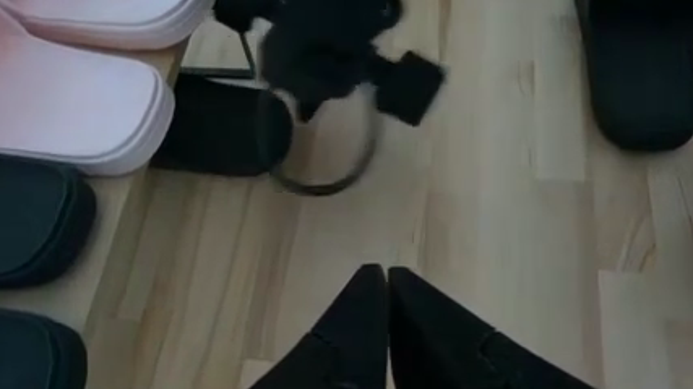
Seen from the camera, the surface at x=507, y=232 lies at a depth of 45 centimeters.
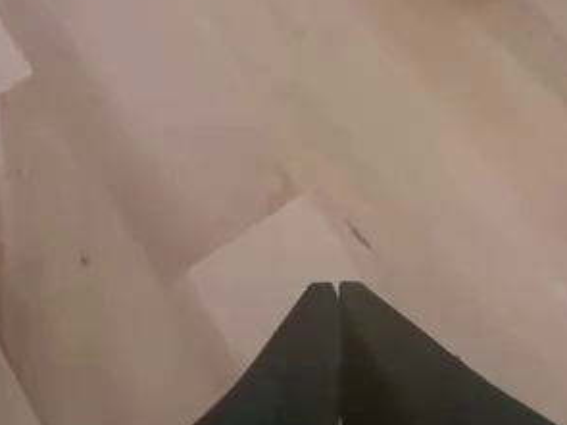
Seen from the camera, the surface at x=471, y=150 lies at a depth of 19 centimeters.
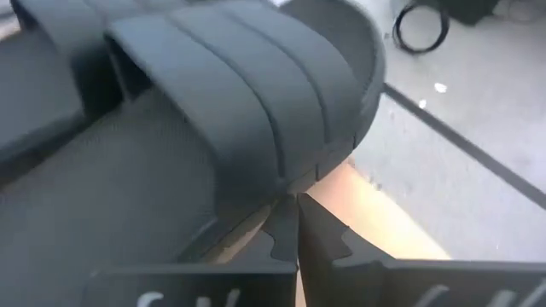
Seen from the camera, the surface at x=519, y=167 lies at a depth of 115 centimeters.
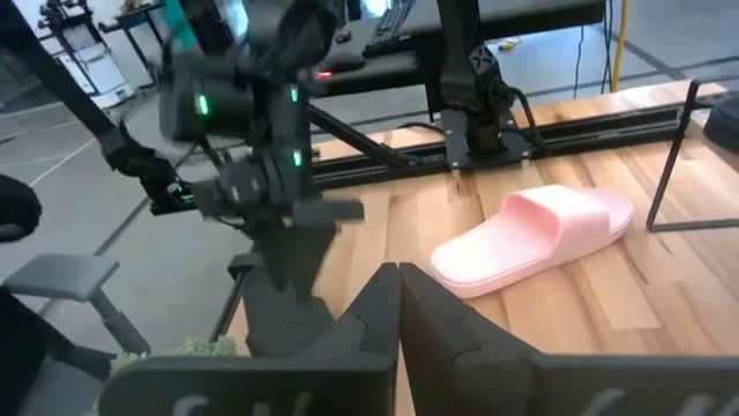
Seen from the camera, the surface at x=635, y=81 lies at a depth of 230 centimeters.
